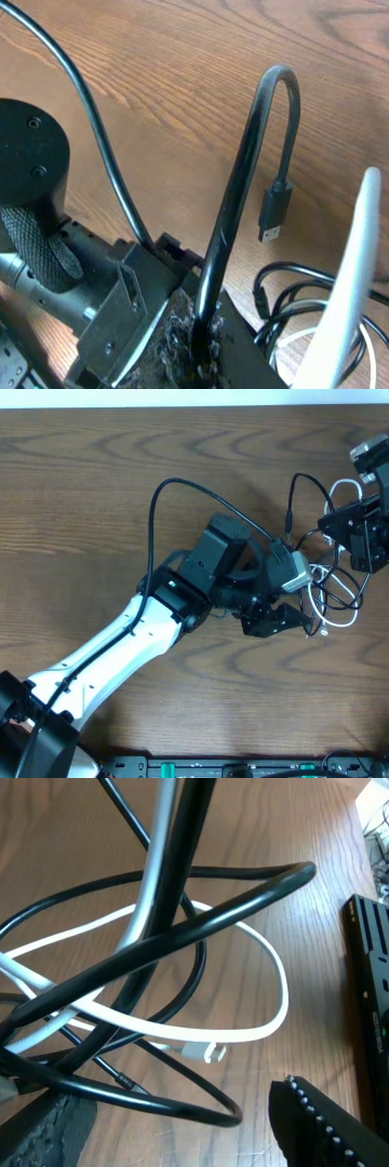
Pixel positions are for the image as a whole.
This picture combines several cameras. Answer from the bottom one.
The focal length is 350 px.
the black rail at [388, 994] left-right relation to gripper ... right
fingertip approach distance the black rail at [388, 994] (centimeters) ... 24
